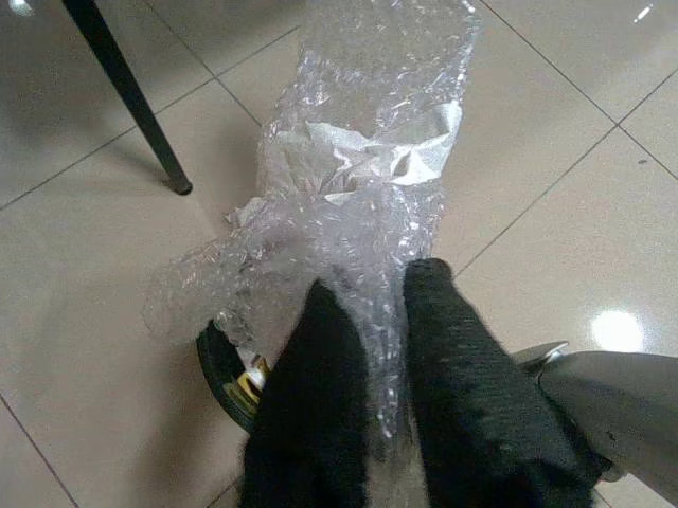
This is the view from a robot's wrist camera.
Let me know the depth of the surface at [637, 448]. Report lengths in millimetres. 241
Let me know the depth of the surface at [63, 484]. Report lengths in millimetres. 566
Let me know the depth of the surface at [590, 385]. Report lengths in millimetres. 271
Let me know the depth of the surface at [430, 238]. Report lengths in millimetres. 99
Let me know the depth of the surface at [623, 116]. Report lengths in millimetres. 850
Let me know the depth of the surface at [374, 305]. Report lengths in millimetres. 77
